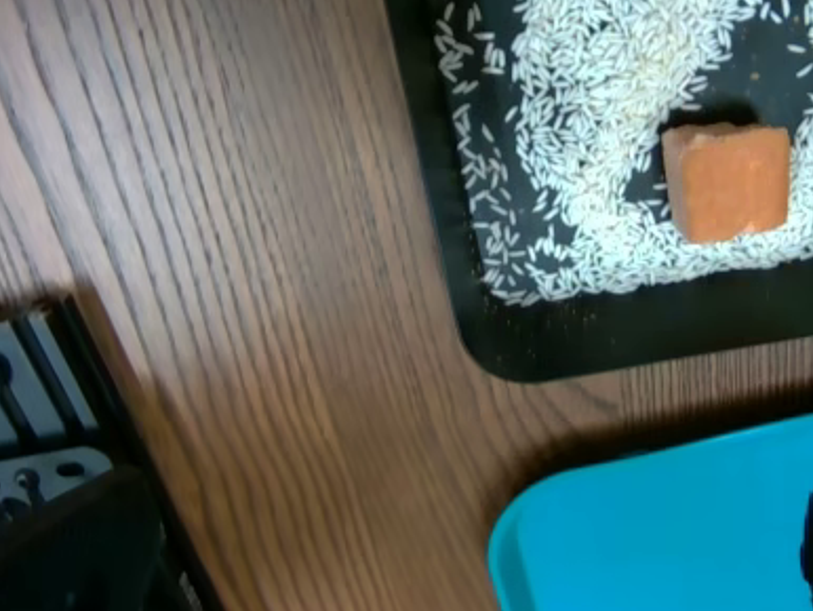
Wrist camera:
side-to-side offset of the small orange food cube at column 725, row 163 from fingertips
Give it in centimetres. Right by 7.9 cm
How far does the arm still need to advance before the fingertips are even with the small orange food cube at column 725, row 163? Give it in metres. 0.143 m
